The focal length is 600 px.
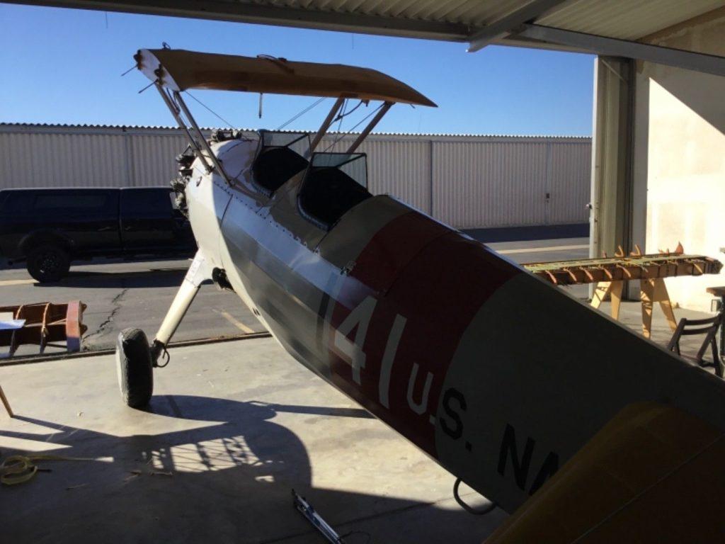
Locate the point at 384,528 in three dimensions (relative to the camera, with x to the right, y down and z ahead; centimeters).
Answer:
(14, 164, 382)

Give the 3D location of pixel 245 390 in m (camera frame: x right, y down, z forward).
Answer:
(-1.29, 1.31, 6.58)

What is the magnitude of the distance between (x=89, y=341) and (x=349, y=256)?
679 centimetres

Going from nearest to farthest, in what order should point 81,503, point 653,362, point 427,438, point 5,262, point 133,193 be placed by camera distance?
point 653,362, point 427,438, point 81,503, point 133,193, point 5,262

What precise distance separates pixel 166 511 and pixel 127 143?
67.9ft

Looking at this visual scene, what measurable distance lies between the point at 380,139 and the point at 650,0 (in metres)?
17.8

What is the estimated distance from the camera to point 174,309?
6.48m

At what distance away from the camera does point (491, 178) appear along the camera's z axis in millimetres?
28516

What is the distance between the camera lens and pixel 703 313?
10.1 m

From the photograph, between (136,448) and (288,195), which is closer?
(288,195)

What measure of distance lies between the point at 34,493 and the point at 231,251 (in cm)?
228

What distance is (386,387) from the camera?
9.60ft

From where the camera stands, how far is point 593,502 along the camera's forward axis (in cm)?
161

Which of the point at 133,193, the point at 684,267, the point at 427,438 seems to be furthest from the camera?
the point at 133,193

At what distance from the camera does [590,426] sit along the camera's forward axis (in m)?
2.09

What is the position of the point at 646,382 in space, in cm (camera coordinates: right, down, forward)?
(100, 39, 211)

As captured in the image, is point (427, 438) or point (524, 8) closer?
point (427, 438)

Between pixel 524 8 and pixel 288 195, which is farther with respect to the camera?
pixel 524 8

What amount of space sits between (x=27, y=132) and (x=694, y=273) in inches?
842

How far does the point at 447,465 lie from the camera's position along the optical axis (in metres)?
2.63

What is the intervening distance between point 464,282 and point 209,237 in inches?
133

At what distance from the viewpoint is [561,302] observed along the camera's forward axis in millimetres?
2611

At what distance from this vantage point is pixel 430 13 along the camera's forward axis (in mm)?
8461
